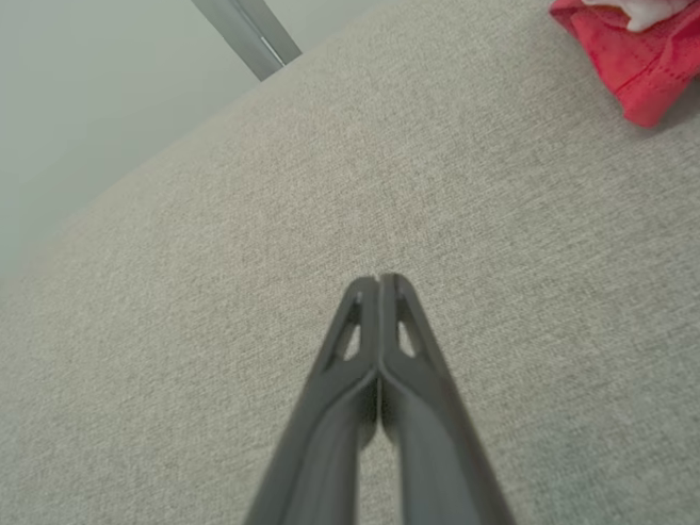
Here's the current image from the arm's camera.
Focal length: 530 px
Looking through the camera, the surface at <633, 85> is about 16.4cm away.
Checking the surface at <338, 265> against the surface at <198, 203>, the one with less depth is the surface at <338, 265>.
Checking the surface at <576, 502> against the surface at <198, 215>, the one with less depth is the surface at <576, 502>.
